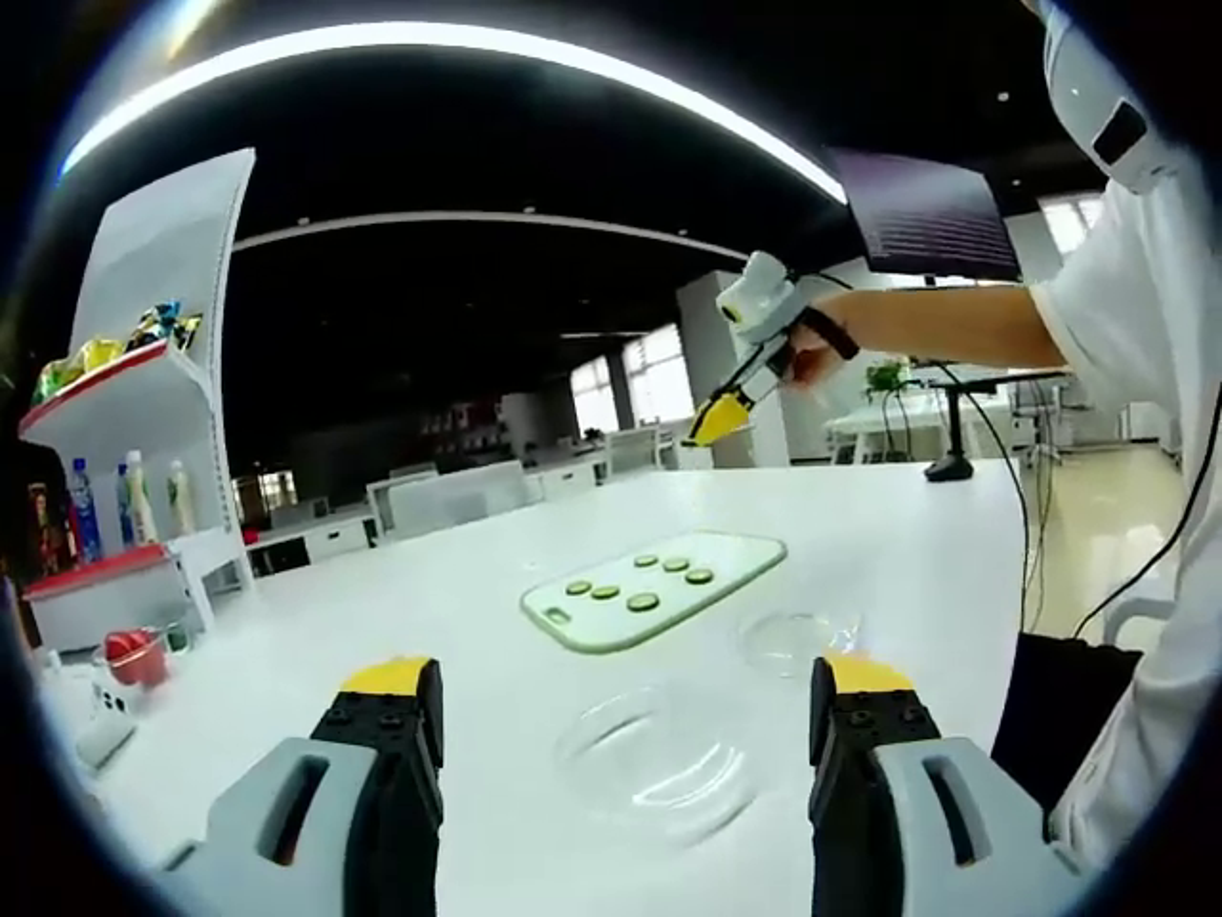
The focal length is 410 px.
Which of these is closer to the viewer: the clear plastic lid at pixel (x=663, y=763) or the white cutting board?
the clear plastic lid
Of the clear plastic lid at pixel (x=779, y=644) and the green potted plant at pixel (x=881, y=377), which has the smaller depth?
the clear plastic lid
